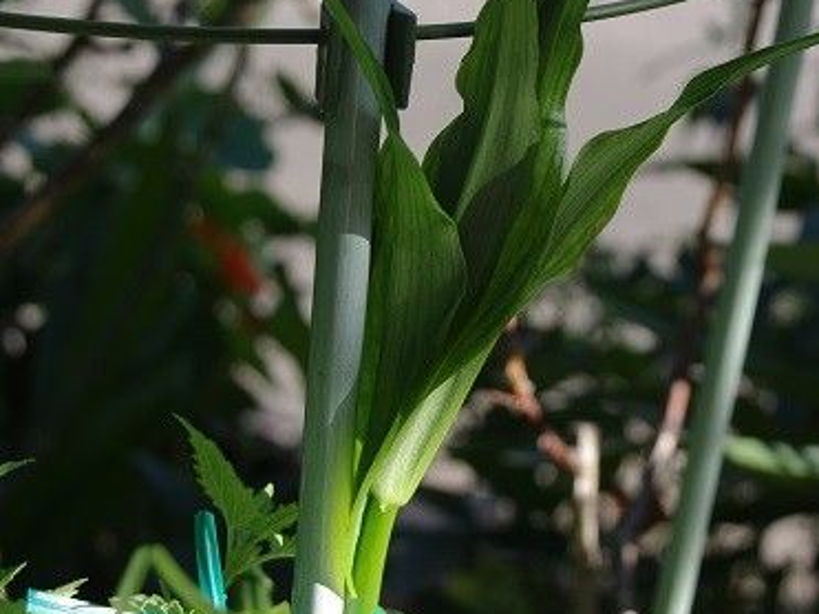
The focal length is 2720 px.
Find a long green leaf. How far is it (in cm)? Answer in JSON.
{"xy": [405, 294], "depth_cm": 47.4}
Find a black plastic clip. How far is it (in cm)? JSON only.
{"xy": [391, 56], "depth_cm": 47.7}
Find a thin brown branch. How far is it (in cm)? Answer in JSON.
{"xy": [676, 403], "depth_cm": 70.2}
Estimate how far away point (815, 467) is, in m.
0.81
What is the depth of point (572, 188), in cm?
47.5
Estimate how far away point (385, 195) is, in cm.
47.2
